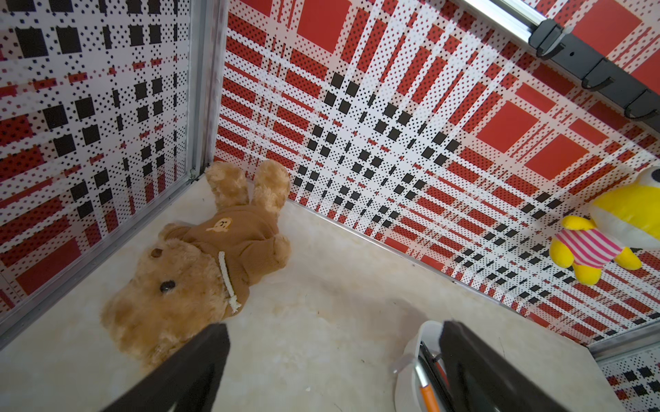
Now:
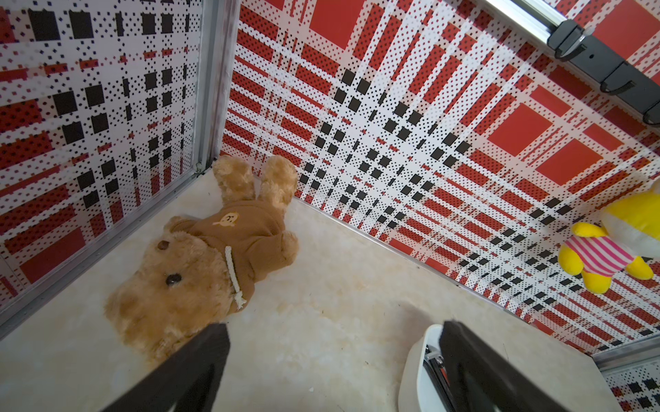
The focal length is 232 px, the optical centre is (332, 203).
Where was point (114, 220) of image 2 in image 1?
[109, 229]
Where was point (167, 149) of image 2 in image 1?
[160, 156]
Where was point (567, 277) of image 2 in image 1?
[560, 269]
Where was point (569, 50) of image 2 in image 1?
[550, 48]
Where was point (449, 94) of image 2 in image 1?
[436, 94]
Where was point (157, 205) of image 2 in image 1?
[152, 212]
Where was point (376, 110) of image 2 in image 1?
[366, 112]
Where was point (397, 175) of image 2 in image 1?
[389, 175]
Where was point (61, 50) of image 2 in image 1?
[49, 65]
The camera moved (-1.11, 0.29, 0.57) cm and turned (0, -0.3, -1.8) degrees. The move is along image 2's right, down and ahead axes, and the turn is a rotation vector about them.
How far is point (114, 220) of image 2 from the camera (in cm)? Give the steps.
Match in image 1: (109, 229)
Lens distortion: small
Without the rotation = (109, 229) rotated by (0, 0.3, 1.8) degrees = (111, 222)
Parallax in x = 111 − 114 = -3 px, too small to triangulate
Depth ≈ 38.2 cm
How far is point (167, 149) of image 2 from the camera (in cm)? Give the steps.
Match in image 1: (160, 156)
Lens distortion: small
Without the rotation = (160, 156) rotated by (0, 0.3, 1.8) degrees = (163, 151)
Parallax in x = 163 − 167 = -4 px, too small to triangulate
Depth ≈ 42.9 cm
